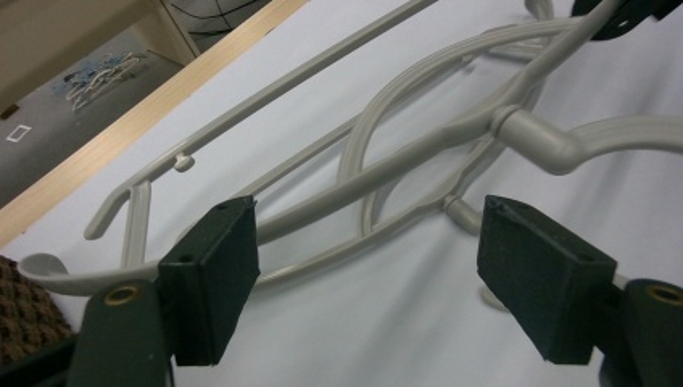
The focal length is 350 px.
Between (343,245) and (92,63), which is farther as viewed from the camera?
(92,63)

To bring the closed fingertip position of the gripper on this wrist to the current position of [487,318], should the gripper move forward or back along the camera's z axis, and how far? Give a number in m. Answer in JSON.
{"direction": "forward", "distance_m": 0.078}

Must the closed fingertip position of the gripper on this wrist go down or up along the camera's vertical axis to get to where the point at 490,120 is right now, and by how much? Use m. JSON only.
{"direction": "up", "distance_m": 0.034}

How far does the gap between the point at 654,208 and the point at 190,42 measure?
1.698 m

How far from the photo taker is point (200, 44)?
5.550ft

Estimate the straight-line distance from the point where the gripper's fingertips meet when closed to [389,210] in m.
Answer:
0.132

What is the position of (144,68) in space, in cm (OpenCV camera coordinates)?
(-98.6, -62.5, 173.6)

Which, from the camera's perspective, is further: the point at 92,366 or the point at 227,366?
the point at 227,366

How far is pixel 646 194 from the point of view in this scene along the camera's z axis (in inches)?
8.24

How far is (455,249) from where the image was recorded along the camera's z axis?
0.217 m

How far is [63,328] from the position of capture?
23.2 centimetres

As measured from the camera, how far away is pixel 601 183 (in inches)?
8.64

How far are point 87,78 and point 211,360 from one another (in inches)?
87.54

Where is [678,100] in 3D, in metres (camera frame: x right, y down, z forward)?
(0.233, -0.064, 0.240)

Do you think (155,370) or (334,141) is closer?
(155,370)

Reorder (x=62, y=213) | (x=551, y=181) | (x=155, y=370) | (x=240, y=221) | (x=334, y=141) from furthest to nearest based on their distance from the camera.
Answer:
(x=62, y=213) > (x=334, y=141) > (x=551, y=181) > (x=240, y=221) > (x=155, y=370)

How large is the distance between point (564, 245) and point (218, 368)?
0.205 m

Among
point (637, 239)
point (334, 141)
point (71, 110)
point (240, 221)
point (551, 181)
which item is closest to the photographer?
point (240, 221)

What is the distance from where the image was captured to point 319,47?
374 millimetres

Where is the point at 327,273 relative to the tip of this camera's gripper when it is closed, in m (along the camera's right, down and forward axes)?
(-0.018, 0.044, 0.114)

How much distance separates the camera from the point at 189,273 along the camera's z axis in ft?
0.222

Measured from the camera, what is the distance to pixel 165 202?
0.297m

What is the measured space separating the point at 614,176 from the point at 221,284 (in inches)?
9.76

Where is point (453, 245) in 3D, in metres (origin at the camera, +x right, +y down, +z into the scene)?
(0.070, 0.033, 0.219)

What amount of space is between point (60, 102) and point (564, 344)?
2267 mm

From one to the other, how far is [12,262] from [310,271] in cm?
23.3

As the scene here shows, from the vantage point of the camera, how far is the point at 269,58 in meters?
0.383
